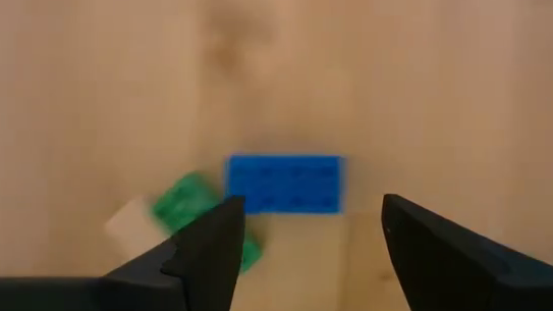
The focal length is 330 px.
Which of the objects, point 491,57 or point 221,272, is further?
point 491,57

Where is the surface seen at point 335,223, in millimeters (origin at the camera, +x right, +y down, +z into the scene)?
(39, 45, 215)

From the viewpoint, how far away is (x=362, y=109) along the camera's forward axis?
0.696 ft

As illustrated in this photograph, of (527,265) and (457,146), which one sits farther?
(457,146)

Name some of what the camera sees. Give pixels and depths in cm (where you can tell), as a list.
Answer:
- green block (192,209)
- pale tan block (130,220): 21.1 cm
- blue block (284,183): 19.4 cm

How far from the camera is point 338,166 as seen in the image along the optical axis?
0.633 feet

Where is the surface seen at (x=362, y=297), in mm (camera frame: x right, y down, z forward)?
(57, 94, 218)

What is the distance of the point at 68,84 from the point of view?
20.7 cm

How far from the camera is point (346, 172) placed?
21.4 cm

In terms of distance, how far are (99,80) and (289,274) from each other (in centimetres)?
17.4

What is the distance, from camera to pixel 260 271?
0.706ft

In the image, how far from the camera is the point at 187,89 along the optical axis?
208 mm

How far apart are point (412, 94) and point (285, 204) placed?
109 mm

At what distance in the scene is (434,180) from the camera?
0.706 ft

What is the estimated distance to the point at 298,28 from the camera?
0.684 feet

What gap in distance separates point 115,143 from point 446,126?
214 millimetres

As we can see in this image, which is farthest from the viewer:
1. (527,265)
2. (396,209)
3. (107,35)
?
(107,35)

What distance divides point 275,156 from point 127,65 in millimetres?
109
